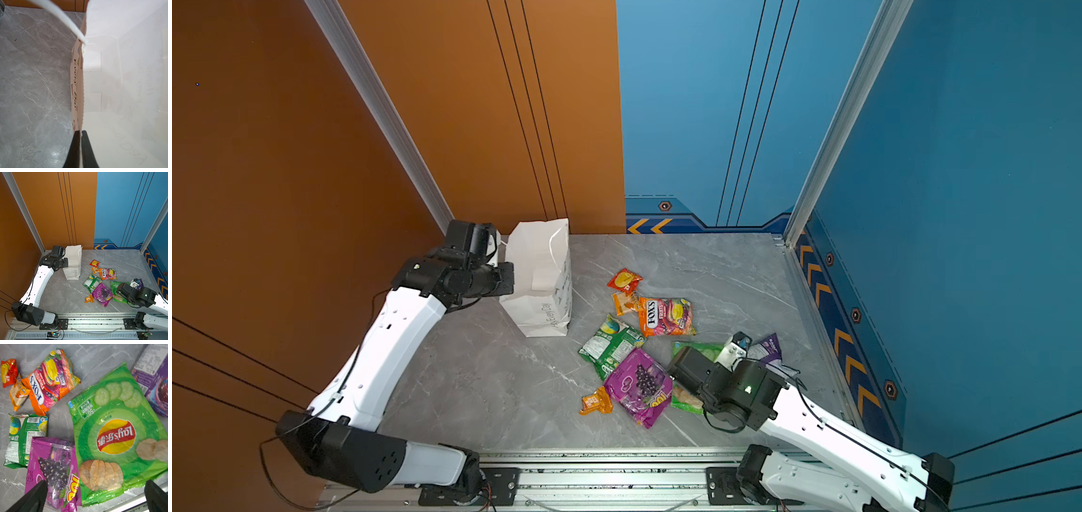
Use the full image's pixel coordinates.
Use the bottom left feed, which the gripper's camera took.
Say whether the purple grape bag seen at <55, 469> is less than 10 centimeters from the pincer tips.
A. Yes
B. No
B
